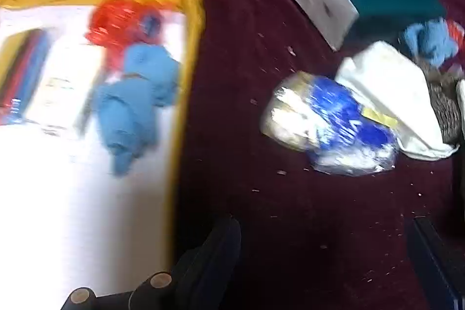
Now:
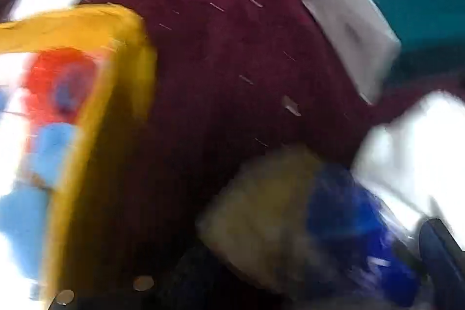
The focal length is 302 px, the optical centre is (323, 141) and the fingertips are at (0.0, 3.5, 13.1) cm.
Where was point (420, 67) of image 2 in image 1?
[366, 32]
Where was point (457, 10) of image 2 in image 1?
[388, 0]
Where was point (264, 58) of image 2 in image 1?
[269, 24]
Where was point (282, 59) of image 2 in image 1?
[281, 25]
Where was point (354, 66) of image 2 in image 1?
[327, 31]
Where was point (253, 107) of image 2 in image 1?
[268, 51]
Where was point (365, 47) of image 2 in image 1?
[336, 18]
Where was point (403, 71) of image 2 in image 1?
[357, 34]
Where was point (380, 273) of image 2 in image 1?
[357, 128]
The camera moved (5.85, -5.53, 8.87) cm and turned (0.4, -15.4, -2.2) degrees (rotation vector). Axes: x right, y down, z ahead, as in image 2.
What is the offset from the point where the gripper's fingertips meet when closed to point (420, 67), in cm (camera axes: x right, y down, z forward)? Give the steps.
In image 1: (366, 32)
Lens distortion: small
Corrected for the turn = (366, 32) rotated by (-0.4, 15.4, 2.2) degrees = (459, 29)
Disparity in x = 459 - 420 = 39 px
Pixels from centre = 459 - 323 = 136 px
Depth = (focal length * move right - pixels from centre * move ahead) / disparity = (302 * 5.85 - 136 * 8.87) / 39 = (1766.7 - 1206.32) / 39 = 560.38 / 39 = 14.4 cm
Right of the camera ≈ 4.9 cm
Down from the camera ≈ -3.7 cm
From the fingertips = (right, down, depth) - fingertips = (4.9, -3.7, 14.4) - (0.0, 3.5, 13.1) = (4.9, -7.2, 1.3) cm
Between the fingers? no
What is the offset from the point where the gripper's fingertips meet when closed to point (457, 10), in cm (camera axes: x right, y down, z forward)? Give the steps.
In image 1: (388, 0)
Lens distortion: too large to triangulate
Estimated depth ≈ 13.6 cm
Right of the camera ≈ 7.0 cm
Down from the camera ≈ -6.8 cm
From the fingertips = (right, down, depth) - fingertips = (7.0, -6.8, 13.6) - (0.0, 3.5, 13.1) = (7.0, -10.3, 0.5) cm
Between the fingers? no
